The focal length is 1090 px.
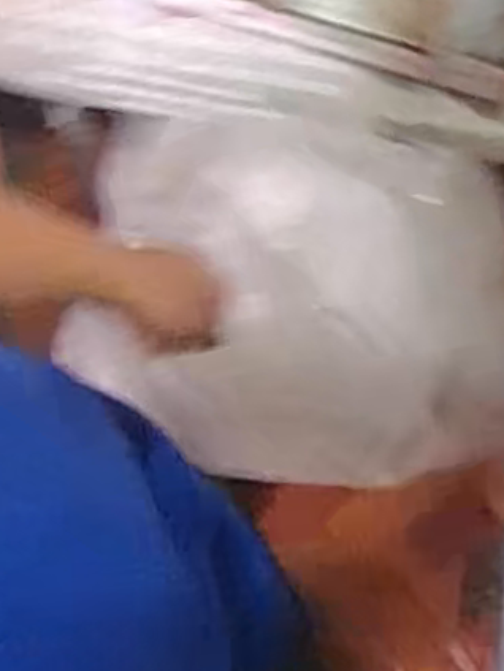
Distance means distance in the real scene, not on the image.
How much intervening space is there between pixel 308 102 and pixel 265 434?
1.415ft

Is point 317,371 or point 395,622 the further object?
point 395,622

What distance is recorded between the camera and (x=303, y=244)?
1100mm

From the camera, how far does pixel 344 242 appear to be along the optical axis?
42.84 inches

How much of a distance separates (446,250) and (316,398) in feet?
0.633

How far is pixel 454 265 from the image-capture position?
3.518 ft

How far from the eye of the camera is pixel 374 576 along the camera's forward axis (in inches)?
57.94

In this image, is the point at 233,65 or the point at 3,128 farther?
the point at 3,128

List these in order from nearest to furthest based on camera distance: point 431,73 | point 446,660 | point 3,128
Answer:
point 431,73 < point 3,128 < point 446,660

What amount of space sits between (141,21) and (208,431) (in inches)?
18.54

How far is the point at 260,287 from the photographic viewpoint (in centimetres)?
96.2

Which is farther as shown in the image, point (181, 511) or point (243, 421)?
point (243, 421)

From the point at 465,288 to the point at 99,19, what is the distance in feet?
1.580

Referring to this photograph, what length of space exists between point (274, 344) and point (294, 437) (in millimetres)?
150

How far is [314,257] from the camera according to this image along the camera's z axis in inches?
43.23

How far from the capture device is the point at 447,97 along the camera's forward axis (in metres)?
0.744

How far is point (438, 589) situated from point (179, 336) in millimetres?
815

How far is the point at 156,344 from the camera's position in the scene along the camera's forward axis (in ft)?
2.522

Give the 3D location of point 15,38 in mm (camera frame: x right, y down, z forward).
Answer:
(-171, -214, 773)

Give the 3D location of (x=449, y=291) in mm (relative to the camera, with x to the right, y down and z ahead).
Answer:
(196, -43, 1081)

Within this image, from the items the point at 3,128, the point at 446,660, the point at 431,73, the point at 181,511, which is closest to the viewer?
the point at 181,511

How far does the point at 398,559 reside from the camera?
147.1cm

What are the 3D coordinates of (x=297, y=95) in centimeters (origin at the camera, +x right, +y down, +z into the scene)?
(3.2, -17.0, 76.2)
